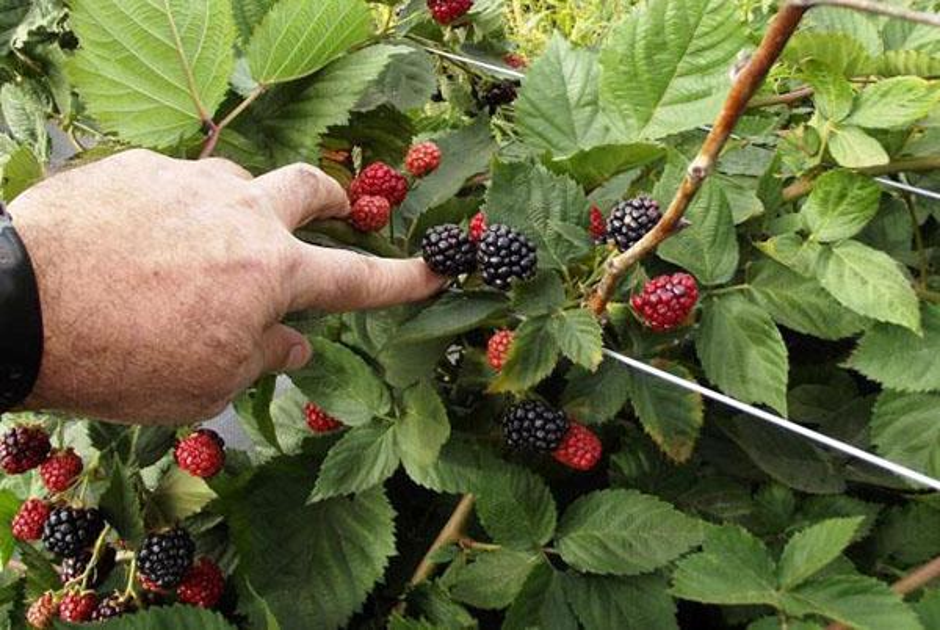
Pick the larger object: the green leaf seen at (312, 105) or the cluster of blackberries seen at (481, 254). Answer in a sentence.
That would be the green leaf.
What's the minimum gripper opening that fits around the ripe black blackberry seen at (505, 257)? Tell me briefly.
Roughly 0.024m.
